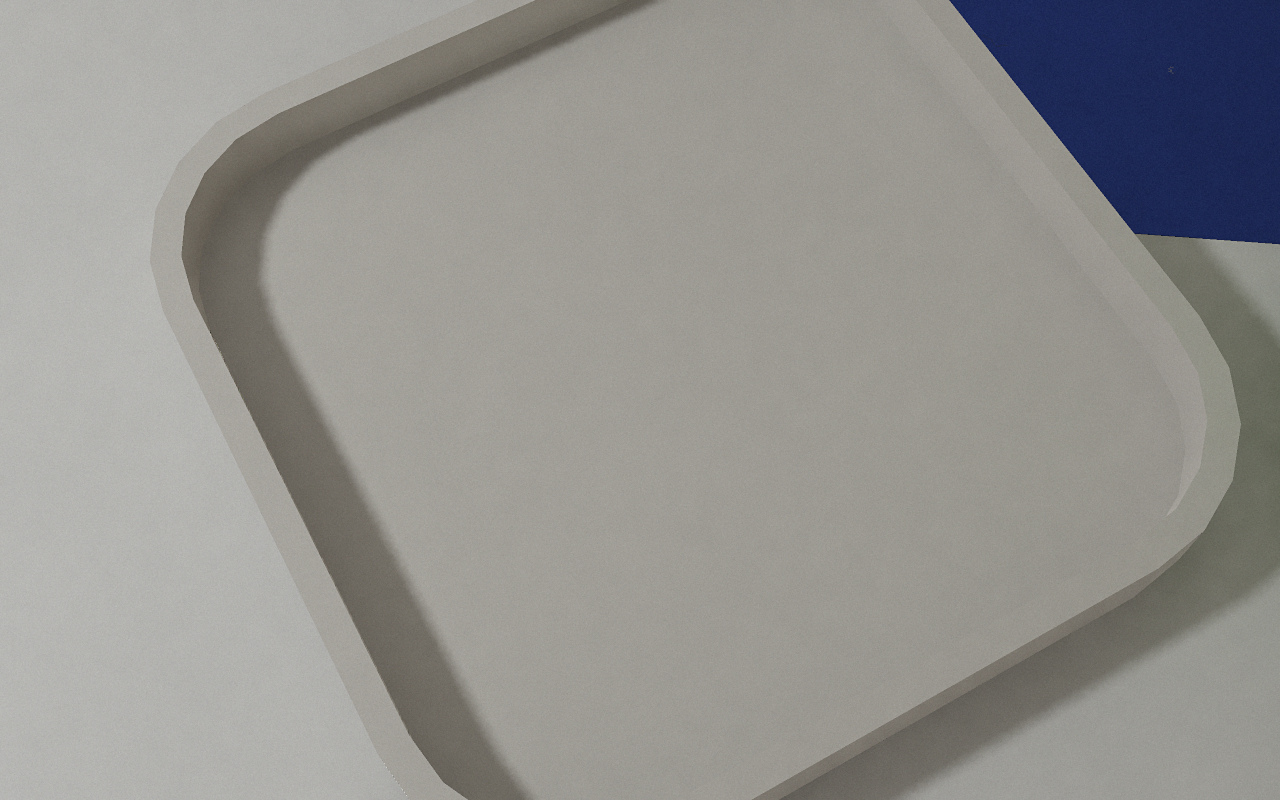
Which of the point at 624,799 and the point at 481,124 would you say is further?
the point at 481,124

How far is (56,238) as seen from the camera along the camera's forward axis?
0.33 meters

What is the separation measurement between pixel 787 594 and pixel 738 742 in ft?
0.10

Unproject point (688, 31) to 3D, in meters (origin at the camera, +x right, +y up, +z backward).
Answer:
(0.011, 0.080, -0.351)

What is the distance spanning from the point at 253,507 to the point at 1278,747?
19.3cm

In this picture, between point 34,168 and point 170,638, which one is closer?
point 170,638

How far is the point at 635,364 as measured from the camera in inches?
12.49

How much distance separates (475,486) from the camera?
30.6 centimetres

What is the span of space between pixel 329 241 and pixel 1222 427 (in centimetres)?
17.7

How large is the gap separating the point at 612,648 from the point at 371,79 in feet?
0.42

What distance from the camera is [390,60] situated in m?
0.33

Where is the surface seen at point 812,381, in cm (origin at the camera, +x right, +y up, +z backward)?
(3.4, 0.4, -31.5)

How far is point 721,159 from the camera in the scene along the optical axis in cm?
33.7

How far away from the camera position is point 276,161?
0.34 m

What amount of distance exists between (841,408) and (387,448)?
8.8 cm

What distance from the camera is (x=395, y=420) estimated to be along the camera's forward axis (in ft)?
1.02

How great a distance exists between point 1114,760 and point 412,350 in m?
0.15

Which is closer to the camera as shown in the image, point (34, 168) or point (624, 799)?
point (624, 799)

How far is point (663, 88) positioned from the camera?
1.131ft

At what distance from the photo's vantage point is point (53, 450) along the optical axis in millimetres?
314

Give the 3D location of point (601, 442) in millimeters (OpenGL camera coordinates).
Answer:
(-7, -8, -310)
